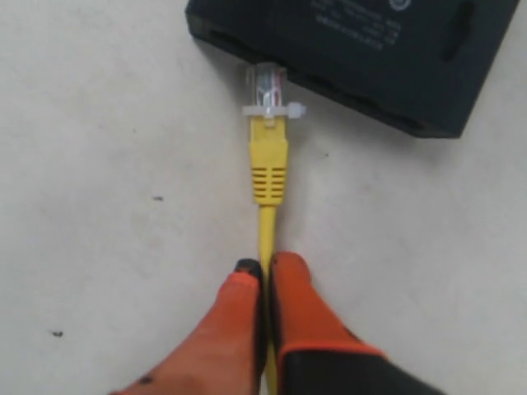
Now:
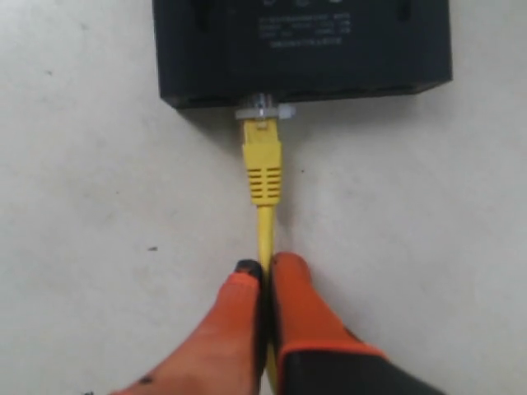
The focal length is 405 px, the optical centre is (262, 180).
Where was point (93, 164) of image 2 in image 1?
[114, 98]
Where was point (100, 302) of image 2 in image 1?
[91, 241]
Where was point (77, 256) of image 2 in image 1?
[78, 189]
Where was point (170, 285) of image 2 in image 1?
[168, 239]
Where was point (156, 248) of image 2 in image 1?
[161, 199]
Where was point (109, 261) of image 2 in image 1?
[109, 201]
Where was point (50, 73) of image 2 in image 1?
out of view
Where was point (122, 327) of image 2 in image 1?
[109, 271]
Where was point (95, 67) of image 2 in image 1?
out of view
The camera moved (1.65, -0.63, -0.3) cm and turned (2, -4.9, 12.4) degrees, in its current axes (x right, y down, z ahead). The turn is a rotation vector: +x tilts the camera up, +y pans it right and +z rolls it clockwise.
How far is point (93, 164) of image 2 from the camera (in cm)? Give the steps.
Same point in image 1: (114, 98)
Lens distortion: small
With the camera's turn undone = (114, 98) rotated by (-2, 4.9, -12.4) degrees = (141, 143)
Disparity in x = 141 - 93 = 48 px
Pixels from centre = 141 - 262 = -121 px
Depth = (focal length * move right - pixels from centre * move ahead) / disparity = (405 * 1.65 - (-121) * (-0.3)) / 48 = (668.25 - 36.3) / 48 = 631.95 / 48 = 13.2 cm
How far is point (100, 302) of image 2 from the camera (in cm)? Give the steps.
Same point in image 1: (91, 241)
Lens distortion: small
With the camera's turn undone = (91, 241) rotated by (-2, 4.9, -12.4) degrees = (147, 284)
Disparity in x = 147 - 100 = 47 px
Pixels from centre = 147 - 262 = -115 px
Depth = (focal length * move right - pixels from centre * move ahead) / disparity = (405 * 1.65 - (-115) * (-0.3)) / 47 = (668.25 - 34.5) / 47 = 633.75 / 47 = 13.5 cm
